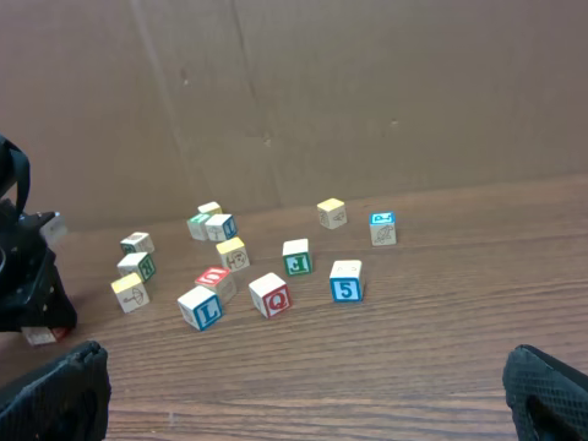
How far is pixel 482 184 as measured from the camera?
0.58m

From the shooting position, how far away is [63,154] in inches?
27.53

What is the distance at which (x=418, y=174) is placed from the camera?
591 mm

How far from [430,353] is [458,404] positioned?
5.1 cm

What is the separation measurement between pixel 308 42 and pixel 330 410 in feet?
1.49

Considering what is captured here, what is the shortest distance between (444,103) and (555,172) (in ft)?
0.64

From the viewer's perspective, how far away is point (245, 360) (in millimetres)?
359

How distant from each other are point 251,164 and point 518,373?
0.57 m

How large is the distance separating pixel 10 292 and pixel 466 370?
0.40 metres

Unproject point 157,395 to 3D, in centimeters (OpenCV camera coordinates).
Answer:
(-11.7, 15.0, 34.7)

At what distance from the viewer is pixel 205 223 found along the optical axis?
0.59 meters

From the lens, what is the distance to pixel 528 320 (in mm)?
327

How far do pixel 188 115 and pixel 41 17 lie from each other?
24.6 cm

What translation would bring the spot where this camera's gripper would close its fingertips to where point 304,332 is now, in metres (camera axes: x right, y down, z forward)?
(0.005, 0.071, 0.280)

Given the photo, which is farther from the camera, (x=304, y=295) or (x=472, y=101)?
(x=472, y=101)

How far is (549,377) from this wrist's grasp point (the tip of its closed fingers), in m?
0.05

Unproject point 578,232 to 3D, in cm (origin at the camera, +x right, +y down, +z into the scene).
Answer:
(31.7, 1.3, 42.2)

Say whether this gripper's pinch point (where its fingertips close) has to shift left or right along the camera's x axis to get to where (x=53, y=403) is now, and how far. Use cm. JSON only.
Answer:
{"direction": "left", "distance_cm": 5.1}

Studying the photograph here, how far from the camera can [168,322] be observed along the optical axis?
0.44 metres

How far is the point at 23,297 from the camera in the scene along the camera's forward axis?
37.6 centimetres

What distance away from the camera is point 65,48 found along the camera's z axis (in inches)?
23.85

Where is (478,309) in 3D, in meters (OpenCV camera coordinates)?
(0.168, 0.081, 0.352)

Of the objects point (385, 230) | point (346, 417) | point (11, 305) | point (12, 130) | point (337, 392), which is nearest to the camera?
point (346, 417)

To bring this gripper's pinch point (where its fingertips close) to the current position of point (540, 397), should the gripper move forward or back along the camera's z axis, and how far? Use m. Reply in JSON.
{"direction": "back", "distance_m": 0.017}

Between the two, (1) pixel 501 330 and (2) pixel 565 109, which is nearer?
(1) pixel 501 330

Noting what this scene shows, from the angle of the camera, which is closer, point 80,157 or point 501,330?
point 501,330

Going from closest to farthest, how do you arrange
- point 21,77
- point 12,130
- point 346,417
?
1. point 346,417
2. point 21,77
3. point 12,130
